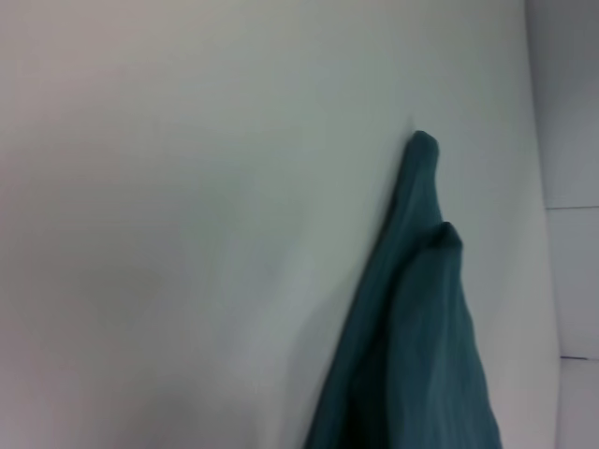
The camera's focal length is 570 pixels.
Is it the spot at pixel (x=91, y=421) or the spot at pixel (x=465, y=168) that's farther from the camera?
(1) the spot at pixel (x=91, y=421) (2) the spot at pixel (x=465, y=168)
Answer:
2
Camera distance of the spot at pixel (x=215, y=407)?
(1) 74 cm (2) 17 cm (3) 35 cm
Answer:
2
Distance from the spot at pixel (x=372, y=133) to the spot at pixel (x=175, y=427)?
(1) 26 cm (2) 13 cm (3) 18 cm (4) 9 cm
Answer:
3
